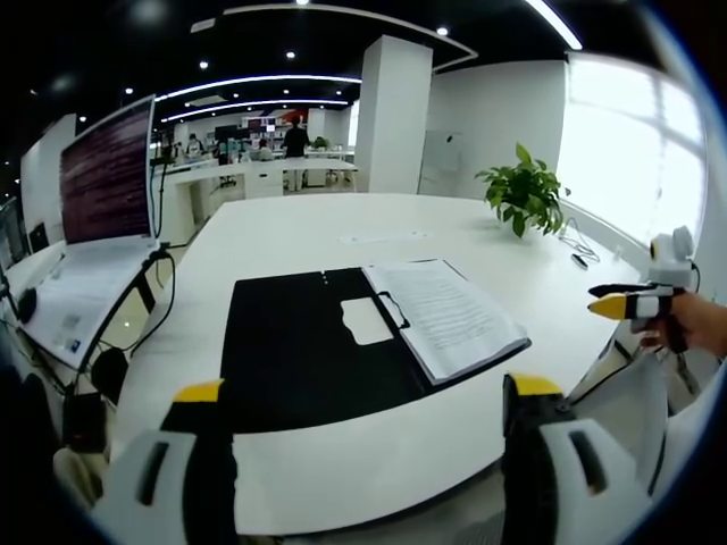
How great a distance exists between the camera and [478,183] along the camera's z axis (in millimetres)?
2734

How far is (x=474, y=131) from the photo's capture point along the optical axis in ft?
8.555

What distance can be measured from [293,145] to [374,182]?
2.250 m

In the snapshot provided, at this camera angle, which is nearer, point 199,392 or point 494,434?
point 199,392

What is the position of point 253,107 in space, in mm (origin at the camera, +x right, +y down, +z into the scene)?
(-3187, -4695, 5042)

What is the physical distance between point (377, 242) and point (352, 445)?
1.713 ft

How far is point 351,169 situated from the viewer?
7.882 feet

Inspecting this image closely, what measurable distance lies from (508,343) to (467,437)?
6.72 inches

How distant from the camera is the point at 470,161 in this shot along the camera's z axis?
277.9 cm

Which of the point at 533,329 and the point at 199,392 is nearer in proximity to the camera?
the point at 199,392

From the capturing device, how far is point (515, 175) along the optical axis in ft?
2.500

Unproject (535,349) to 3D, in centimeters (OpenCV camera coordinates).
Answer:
(29.9, 13.6, 32.9)

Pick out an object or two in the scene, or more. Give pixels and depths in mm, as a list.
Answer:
- folder [297,353]: 309 mm

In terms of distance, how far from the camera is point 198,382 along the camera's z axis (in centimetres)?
23.6

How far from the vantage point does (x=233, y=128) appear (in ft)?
13.233

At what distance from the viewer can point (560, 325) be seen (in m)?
0.382

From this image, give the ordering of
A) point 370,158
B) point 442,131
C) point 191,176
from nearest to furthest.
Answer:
point 191,176 < point 370,158 < point 442,131
